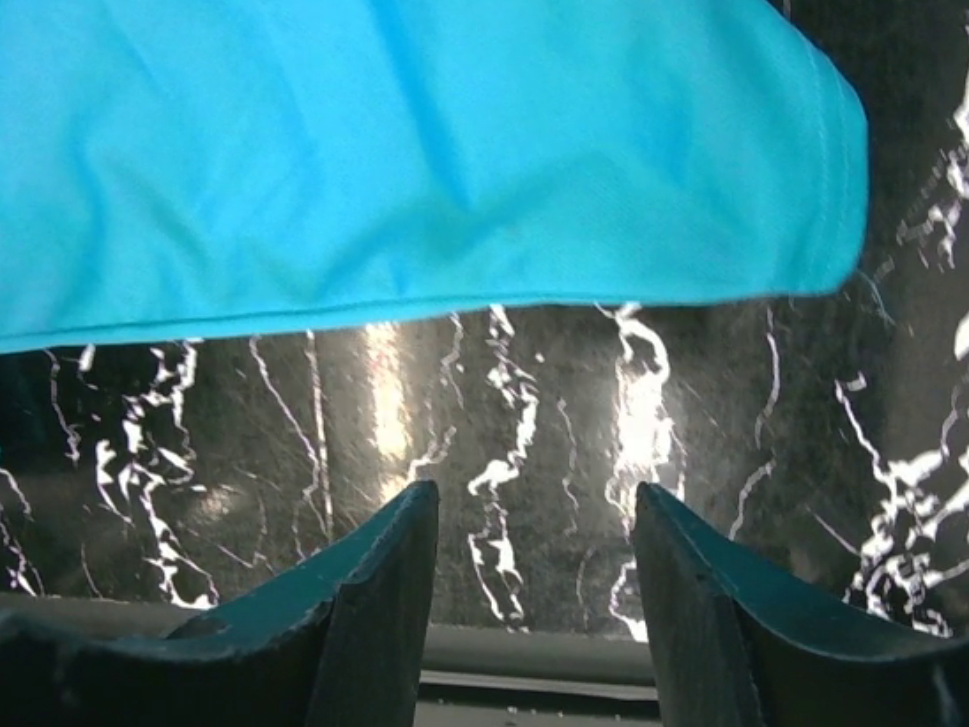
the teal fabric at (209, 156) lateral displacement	Left by 11.9 centimeters
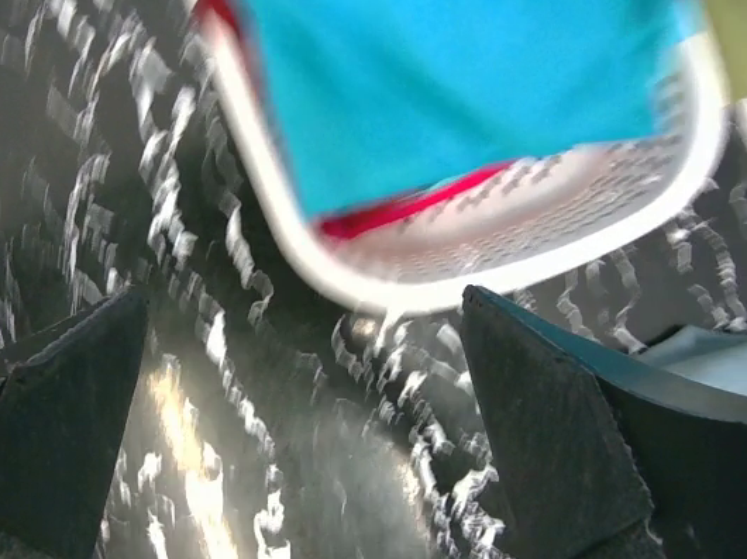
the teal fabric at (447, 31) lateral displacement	Right by 6.7 centimeters
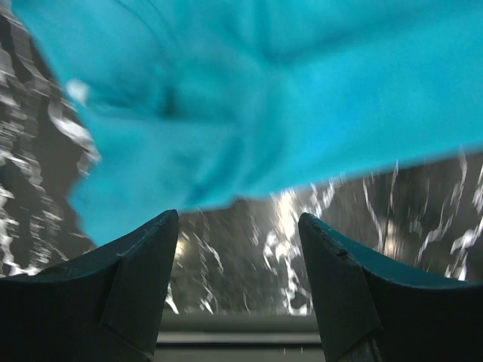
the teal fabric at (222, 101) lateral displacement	Left by 1.5 centimeters
